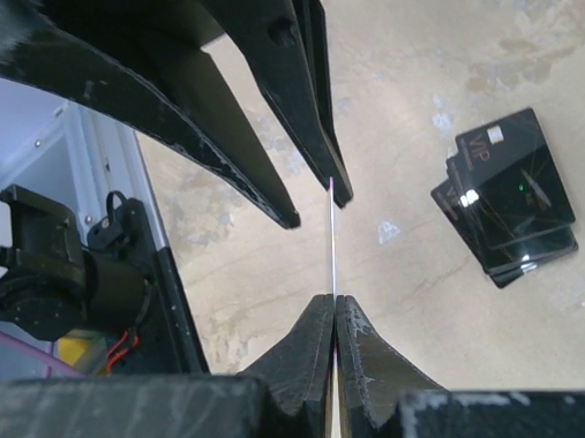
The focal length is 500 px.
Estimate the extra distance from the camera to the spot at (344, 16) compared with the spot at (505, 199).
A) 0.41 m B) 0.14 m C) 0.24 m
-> B
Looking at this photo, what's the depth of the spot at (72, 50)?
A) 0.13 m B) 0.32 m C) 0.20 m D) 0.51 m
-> A
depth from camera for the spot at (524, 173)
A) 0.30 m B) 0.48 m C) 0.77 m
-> A
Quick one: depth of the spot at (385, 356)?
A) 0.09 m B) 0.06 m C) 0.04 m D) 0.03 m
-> A
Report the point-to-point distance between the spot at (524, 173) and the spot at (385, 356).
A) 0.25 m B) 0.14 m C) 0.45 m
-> A
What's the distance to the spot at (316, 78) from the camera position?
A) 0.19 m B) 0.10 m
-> A
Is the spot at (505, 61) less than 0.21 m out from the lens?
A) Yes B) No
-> B
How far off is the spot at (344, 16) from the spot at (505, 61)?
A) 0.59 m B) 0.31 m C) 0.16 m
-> C
